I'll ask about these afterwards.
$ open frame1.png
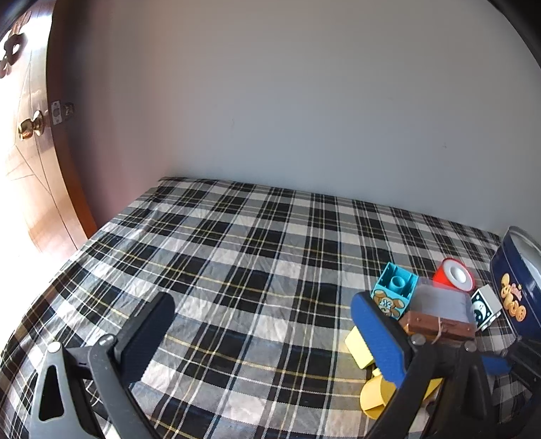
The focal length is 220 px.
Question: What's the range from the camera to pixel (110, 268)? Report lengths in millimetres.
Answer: 193 mm

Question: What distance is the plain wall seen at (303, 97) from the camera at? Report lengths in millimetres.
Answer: 288 mm

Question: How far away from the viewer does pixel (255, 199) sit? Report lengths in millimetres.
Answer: 332 mm

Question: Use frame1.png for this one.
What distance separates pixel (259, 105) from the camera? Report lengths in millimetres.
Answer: 309 mm

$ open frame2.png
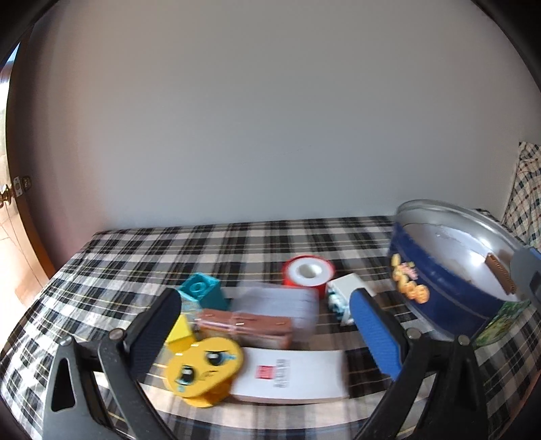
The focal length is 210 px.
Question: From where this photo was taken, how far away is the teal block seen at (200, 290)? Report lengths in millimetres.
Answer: 178 mm

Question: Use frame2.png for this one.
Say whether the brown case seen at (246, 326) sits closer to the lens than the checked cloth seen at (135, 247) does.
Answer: yes

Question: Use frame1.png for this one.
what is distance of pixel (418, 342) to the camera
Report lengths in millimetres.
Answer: 60 mm

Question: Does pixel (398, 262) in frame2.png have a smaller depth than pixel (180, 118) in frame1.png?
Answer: yes

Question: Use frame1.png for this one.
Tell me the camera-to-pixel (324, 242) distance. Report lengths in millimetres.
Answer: 250 mm

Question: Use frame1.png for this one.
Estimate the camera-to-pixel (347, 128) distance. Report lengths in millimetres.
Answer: 298 mm

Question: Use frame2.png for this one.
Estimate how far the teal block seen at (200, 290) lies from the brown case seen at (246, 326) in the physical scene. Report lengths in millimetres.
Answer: 60 mm

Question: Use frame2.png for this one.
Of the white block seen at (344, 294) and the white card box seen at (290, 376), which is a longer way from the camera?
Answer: the white block

